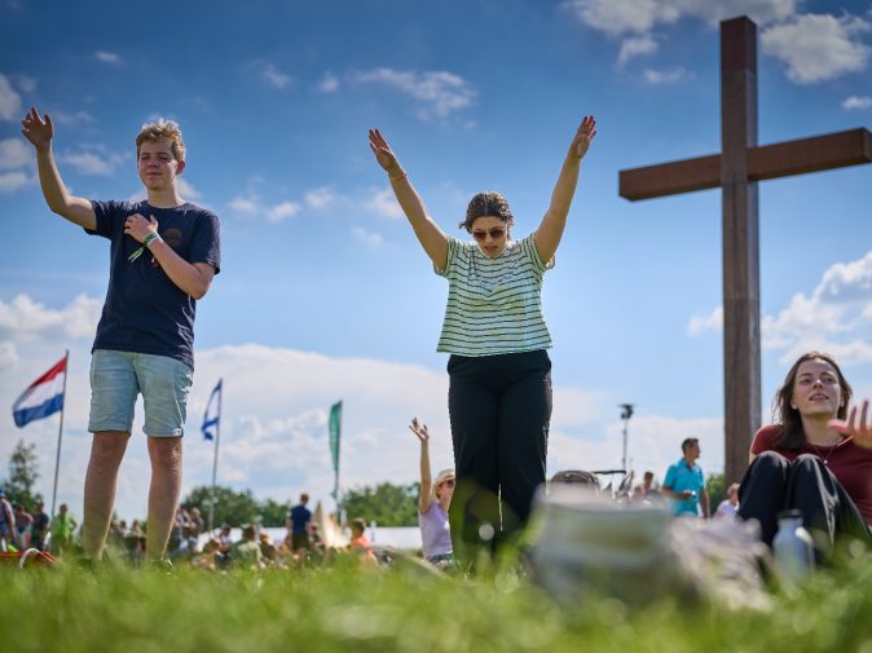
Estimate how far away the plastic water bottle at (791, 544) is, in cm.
254.7
